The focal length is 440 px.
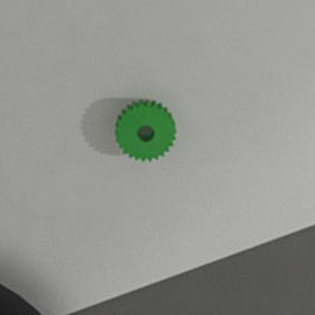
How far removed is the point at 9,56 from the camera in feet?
0.623

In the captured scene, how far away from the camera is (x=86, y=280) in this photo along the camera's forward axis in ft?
0.780

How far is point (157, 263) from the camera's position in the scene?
9.29 inches

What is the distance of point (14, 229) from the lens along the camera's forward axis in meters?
0.223

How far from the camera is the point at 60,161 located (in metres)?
0.210

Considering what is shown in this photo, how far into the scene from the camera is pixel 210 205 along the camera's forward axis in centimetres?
22.4

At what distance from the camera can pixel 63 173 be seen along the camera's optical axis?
213mm

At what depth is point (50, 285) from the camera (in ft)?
0.780

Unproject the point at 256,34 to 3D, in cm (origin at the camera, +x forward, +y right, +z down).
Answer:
(19.3, 4.3, -5.3)

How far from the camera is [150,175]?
21.6 centimetres
